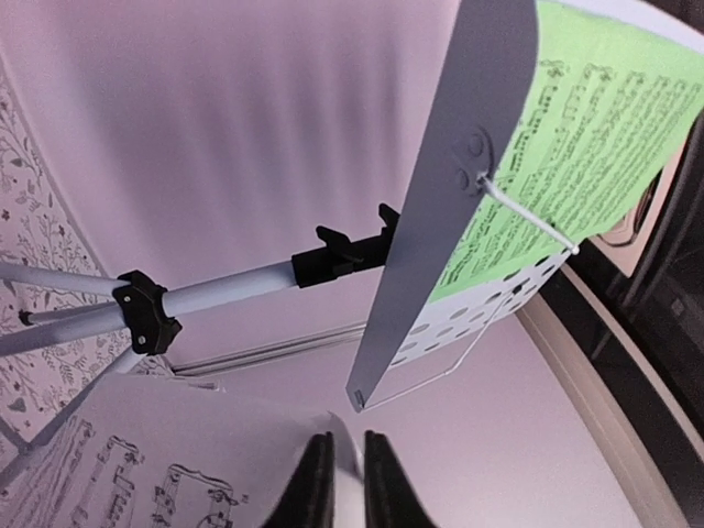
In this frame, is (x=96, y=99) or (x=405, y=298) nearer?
(x=405, y=298)

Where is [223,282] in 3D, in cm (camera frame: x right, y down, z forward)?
(-8.6, 1.6, 25.0)

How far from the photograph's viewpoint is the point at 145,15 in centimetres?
41.5

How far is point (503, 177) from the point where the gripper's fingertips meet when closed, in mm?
134

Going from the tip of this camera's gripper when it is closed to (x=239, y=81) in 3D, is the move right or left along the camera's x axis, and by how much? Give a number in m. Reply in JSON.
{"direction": "left", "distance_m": 0.172}

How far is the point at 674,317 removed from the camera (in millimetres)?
1458

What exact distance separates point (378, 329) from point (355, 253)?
0.166 feet

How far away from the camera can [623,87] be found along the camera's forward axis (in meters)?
0.142

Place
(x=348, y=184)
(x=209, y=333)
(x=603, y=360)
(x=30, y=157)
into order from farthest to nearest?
(x=603, y=360) → (x=209, y=333) → (x=348, y=184) → (x=30, y=157)

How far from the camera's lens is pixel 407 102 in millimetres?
620

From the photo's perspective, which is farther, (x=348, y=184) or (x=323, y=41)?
(x=348, y=184)

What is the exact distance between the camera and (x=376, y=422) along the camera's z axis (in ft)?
2.596

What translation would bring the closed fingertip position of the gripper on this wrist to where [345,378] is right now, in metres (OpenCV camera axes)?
(-0.007, 0.242, 0.796)

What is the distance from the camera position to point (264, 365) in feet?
3.070

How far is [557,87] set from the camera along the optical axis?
12.5 cm

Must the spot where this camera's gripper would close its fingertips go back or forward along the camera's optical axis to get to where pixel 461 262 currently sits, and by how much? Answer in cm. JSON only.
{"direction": "forward", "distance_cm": 13.0}

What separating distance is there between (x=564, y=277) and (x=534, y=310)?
0.428 meters

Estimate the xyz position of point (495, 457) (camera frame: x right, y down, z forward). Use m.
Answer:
(0.317, 0.427, 0.691)

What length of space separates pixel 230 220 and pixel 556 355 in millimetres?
2555

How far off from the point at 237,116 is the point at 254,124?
3.4 cm

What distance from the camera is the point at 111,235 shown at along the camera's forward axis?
626 mm

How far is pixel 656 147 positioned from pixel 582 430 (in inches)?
28.98

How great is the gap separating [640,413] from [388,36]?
93.15 inches

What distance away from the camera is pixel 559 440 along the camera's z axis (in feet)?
2.261

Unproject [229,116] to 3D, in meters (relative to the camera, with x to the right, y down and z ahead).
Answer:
(-0.193, -0.232, 0.557)

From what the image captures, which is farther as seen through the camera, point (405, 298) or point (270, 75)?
point (270, 75)

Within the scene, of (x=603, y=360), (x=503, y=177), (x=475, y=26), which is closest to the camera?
(x=475, y=26)
